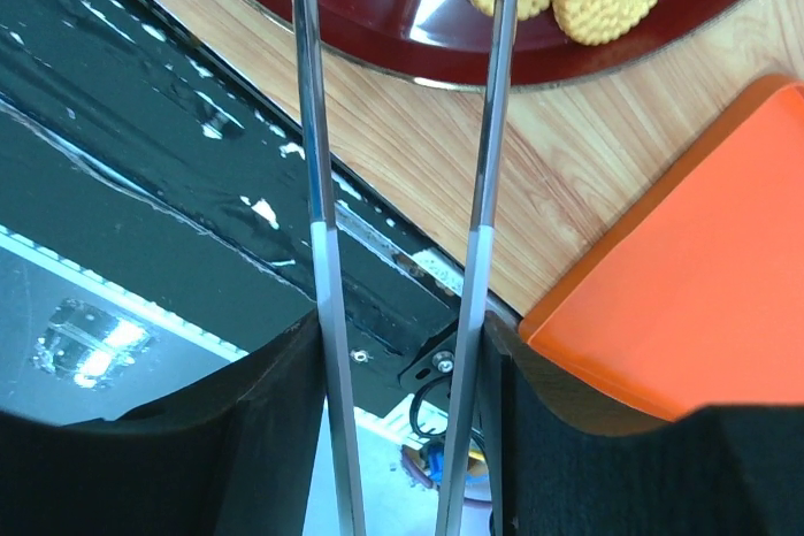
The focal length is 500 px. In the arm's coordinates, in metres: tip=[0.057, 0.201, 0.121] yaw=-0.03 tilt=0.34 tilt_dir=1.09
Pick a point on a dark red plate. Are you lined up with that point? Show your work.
Dark red plate: at (408, 29)
Where the gripper would land: (377, 179)
Error right in the image ≈ 0.016 m
Error up in the image ≈ 0.068 m
Image right, in the arm's axes = (cos(yaw), sin(yaw)) = (cos(-0.03), sin(-0.03)) = (1.000, -0.030)
Image up, in the arm's axes = (-sin(yaw), cos(yaw)) = (0.030, 1.000)
Move = error right * image right + error up * image up = 0.016 * (1.000, -0.030) + 0.068 * (0.030, 1.000) = (0.018, 0.068) m
Target = tip + move = (0.057, 0.201) + (0.018, 0.068) = (0.075, 0.269) m
Length of the move = sqrt(0.018^2 + 0.068^2) = 0.070 m
Lined up (within 0.02 m)? 0.070 >= 0.02, so no
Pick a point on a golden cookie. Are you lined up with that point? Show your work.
Golden cookie: at (598, 9)
Where the gripper would land: (377, 179)
Error right in the image ≈ 0.088 m
Error up in the image ≈ 0.076 m
Image right, in the arm's axes = (cos(yaw), sin(yaw)) = (cos(-0.03), sin(-0.03)) = (1.000, -0.030)
Image up, in the arm's axes = (-sin(yaw), cos(yaw)) = (0.030, 1.000)
Move = error right * image right + error up * image up = 0.088 * (1.000, -0.030) + 0.076 * (0.030, 1.000) = (0.090, 0.073) m
Target = tip + move = (0.057, 0.201) + (0.090, 0.073) = (0.147, 0.274) m
Length of the move = sqrt(0.090^2 + 0.073^2) = 0.116 m
Lined up (within 0.02 m)? 0.116 >= 0.02, so no
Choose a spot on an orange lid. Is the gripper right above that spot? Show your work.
Orange lid: at (734, 300)
Where the gripper would land: (377, 179)
Error right in the image ≈ 0.236 m
Error up in the image ≈ -0.105 m
Image right, in the arm's axes = (cos(yaw), sin(yaw)) = (cos(-0.03), sin(-0.03)) = (1.000, -0.030)
Image up, in the arm's axes = (-sin(yaw), cos(yaw)) = (0.030, 1.000)
Move = error right * image right + error up * image up = 0.236 * (1.000, -0.030) + (-0.105) * (0.030, 1.000) = (0.233, -0.112) m
Target = tip + move = (0.057, 0.201) + (0.233, -0.112) = (0.290, 0.089) m
Length of the move = sqrt(0.233^2 + (-0.112)^2) = 0.259 m
Lined up (within 0.02 m)? 0.259 >= 0.02, so no
